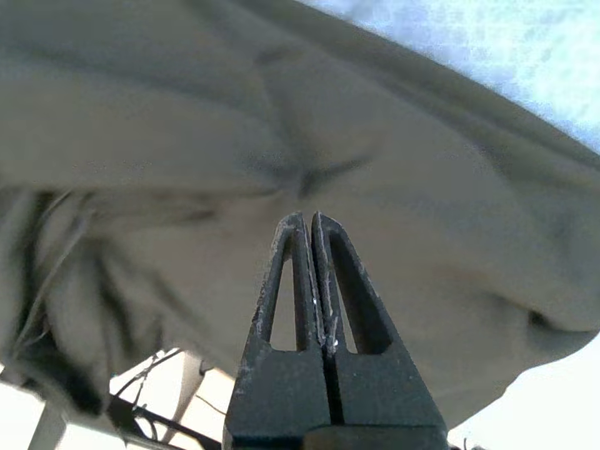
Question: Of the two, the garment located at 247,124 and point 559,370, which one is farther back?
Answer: Point 559,370, it's more distant.

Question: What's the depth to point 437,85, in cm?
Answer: The camera is 18.1 centimetres from point 437,85.

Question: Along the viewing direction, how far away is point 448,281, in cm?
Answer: 20.1 centimetres, roughly.

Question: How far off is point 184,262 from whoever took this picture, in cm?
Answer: Its depth is about 21.8 centimetres.

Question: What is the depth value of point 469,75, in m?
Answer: That's 0.185 metres.

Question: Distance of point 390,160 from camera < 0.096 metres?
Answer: no

